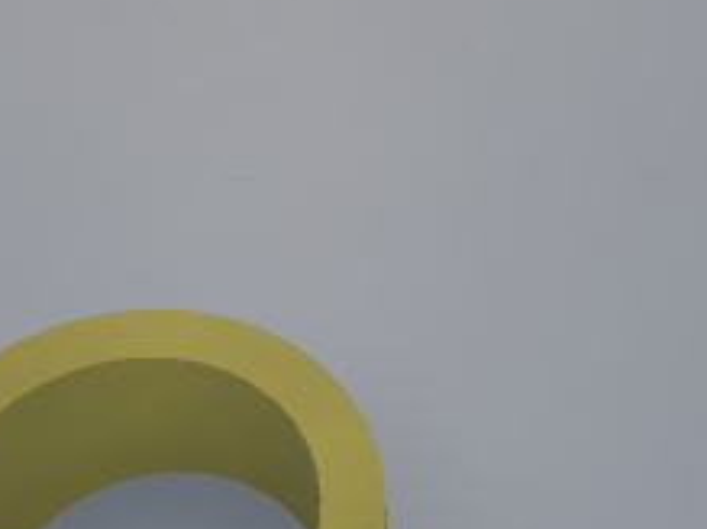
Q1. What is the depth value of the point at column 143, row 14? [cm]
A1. ~45.4 cm

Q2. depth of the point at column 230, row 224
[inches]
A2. ~15.6 in

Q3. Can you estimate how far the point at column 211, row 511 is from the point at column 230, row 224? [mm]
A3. ~91 mm

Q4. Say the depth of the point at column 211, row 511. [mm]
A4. ~339 mm

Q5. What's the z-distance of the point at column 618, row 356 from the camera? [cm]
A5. ~36.3 cm

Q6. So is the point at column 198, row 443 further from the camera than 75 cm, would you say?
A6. No

